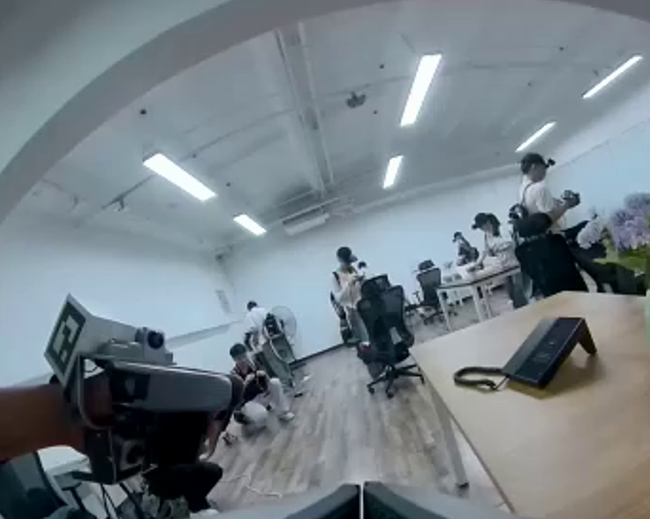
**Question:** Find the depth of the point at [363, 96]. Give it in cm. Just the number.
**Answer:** 279.9

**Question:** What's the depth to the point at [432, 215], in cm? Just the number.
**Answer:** 556.8

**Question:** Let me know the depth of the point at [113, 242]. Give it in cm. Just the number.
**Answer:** 360.1

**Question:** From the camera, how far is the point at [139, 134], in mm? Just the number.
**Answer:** 2773

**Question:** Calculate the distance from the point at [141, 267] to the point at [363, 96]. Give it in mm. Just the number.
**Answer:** 3602

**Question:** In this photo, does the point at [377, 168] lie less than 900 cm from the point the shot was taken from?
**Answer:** Yes.

